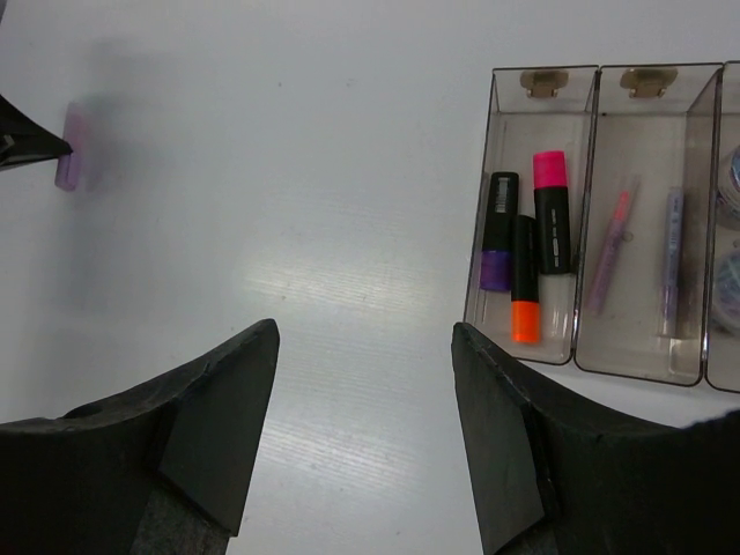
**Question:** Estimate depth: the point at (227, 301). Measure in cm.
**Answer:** 47.1

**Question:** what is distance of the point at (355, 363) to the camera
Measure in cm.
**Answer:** 42.0

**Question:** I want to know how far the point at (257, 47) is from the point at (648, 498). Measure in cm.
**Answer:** 57.7

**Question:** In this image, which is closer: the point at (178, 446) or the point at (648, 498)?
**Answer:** point at (648, 498)

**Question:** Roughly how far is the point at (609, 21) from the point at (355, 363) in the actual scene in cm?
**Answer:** 38.9

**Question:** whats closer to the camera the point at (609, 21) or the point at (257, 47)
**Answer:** point at (609, 21)

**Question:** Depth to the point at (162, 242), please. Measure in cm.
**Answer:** 50.9

